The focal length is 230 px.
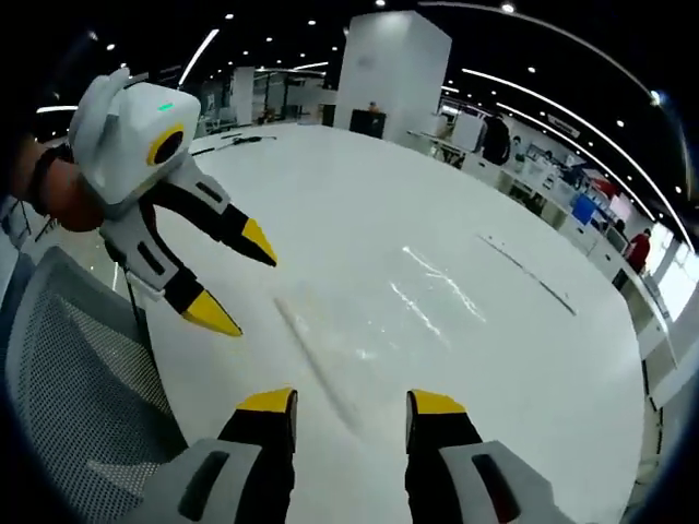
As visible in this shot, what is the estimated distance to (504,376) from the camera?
20.8 cm

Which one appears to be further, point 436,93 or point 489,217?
point 436,93

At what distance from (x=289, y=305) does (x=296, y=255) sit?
87 mm

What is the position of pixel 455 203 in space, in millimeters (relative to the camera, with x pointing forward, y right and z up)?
(568, 293, 204)

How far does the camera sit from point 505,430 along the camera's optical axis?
158 millimetres

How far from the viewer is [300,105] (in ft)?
14.345

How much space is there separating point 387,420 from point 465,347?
5.09 inches

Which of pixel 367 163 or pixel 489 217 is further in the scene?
pixel 367 163

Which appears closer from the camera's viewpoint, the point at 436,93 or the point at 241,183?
the point at 241,183

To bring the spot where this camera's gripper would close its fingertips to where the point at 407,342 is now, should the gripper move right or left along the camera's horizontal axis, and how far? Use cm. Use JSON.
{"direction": "right", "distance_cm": 5.0}

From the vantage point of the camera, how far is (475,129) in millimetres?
1701

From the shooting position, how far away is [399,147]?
3.518ft

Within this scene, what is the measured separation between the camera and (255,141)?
867mm

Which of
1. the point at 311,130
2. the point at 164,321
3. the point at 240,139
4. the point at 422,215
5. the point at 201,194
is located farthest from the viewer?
the point at 311,130

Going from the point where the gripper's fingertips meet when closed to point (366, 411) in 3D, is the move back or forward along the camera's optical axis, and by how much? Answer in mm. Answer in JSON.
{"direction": "forward", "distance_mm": 48}

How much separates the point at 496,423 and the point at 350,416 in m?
0.155

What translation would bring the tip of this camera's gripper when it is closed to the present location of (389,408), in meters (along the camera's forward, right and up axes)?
(0.052, 0.023, -0.063)

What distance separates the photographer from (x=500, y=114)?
3.660 meters

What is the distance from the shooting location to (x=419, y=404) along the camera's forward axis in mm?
82

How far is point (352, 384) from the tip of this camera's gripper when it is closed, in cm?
7.9

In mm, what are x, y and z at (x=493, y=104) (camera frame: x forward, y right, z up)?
(3584, 3485, 4231)

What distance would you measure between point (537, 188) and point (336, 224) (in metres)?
2.297

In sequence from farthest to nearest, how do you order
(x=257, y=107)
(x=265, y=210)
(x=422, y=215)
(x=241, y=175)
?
(x=257, y=107) → (x=241, y=175) → (x=422, y=215) → (x=265, y=210)

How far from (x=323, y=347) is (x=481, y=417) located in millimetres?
180

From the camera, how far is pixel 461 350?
0.232 m

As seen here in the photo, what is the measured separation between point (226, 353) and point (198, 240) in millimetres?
216

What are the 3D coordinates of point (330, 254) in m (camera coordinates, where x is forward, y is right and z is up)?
(0.323, -0.029, 0.031)
